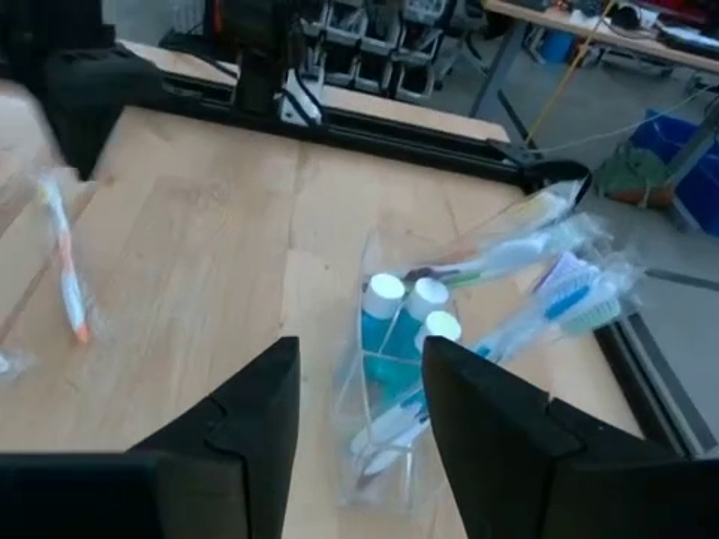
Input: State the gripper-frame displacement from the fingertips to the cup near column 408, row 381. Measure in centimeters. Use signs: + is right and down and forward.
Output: [5, 11, 15]
